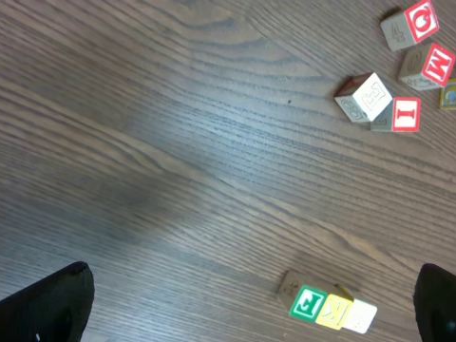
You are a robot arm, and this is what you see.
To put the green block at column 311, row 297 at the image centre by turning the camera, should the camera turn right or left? Right
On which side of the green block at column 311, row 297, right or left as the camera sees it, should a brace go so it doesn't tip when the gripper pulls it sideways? Left
